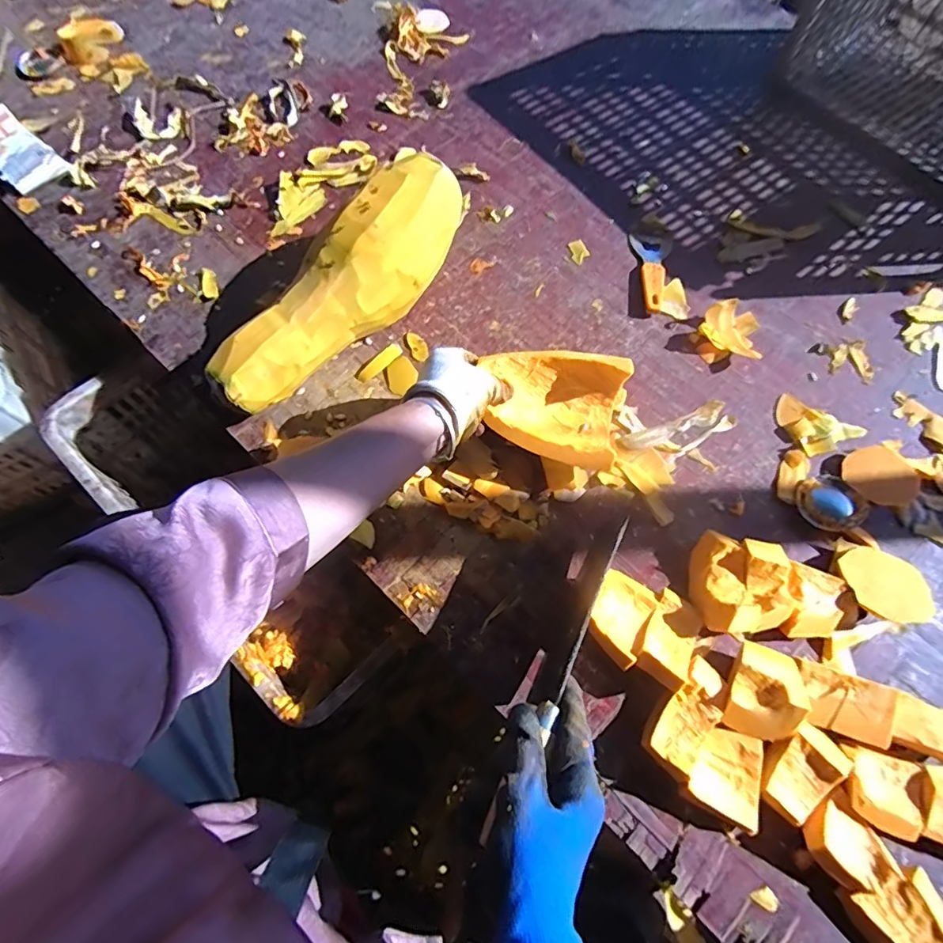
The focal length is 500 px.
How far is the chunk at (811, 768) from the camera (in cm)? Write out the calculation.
Edge pixels: (831, 738), (769, 805)
True size: about 7.6 cm
Size in pixels = sqrt((831 - 769)^2 + (805 - 738)^2) = 91 px
Distance from the camera = focal length * true size / size in pixels = 500 * 7.6 / 91 = 41.8 cm
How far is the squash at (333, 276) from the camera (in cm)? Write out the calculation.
Edge pixels: (451, 171), (238, 409)
True size: about 34.4 cm
Size in pixels = sqrt((451 - 238)^2 + (409 - 171)^2) = 319 px
Distance from the camera = focal length * true size / size in pixels = 500 * 34.4 / 319 = 53.9 cm
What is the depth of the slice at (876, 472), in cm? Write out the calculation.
Edge pixels: (840, 477), (921, 477)
True size: about 8.6 cm
Size in pixels = 921 - 840 = 81 px
Distance from the camera = focal length * true size / size in pixels = 500 * 8.6 / 81 = 53.1 cm
